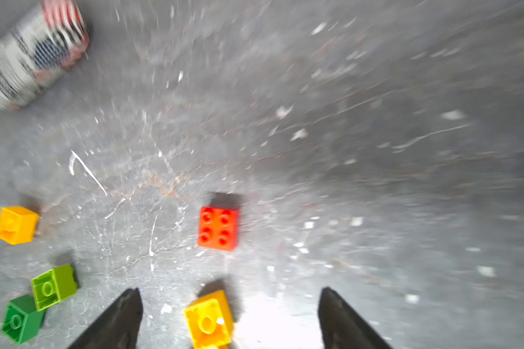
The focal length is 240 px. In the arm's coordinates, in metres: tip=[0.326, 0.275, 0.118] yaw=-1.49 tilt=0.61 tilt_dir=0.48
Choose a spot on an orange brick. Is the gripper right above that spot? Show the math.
Orange brick: at (208, 320)
Where the gripper would land: (269, 239)
Offset right in the picture ≈ -0.050 m
Offset up in the picture ≈ -0.061 m
Picture right, in the arm's axes = (cos(yaw), sin(yaw)) = (cos(-1.49), sin(-1.49)) = (0.081, -0.997)
Picture up, in the arm's axes = (-sin(yaw), cos(yaw)) = (0.997, 0.081)
Move = offset right · picture right + offset up · picture up = -0.050 · (0.081, -0.997) + (-0.061) · (0.997, 0.081) = (-0.065, 0.045) m
Goal = tip + move = (0.326, 0.275) + (-0.065, 0.045) = (0.261, 0.320) m
Distance to move = √((-0.065)² + 0.045²) = 0.079 m
Lined up (within 0.02 m)? 0.079 ≥ 0.02, so no
